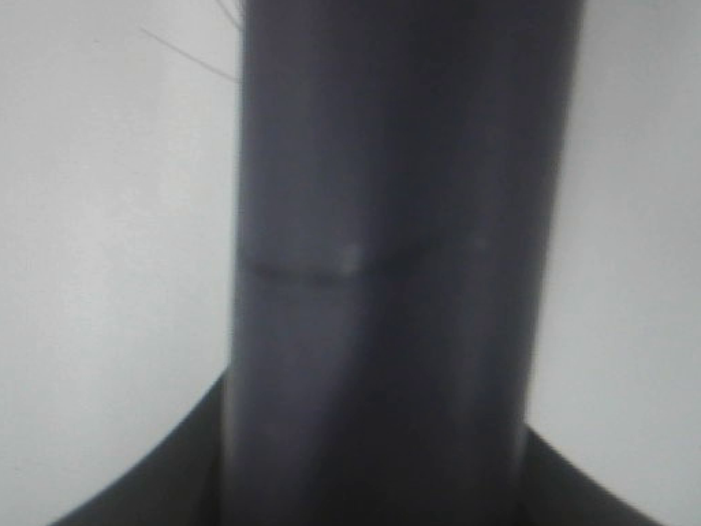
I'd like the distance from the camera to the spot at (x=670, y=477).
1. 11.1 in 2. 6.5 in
1.
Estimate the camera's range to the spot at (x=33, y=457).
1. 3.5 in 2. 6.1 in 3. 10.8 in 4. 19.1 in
3.
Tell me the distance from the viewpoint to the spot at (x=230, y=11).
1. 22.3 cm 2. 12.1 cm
1.
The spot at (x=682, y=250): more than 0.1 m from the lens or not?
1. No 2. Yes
2.
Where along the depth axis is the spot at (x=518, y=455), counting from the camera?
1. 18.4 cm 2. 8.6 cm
2.
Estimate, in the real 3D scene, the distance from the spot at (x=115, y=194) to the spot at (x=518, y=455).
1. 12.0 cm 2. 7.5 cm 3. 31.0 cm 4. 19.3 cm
4.
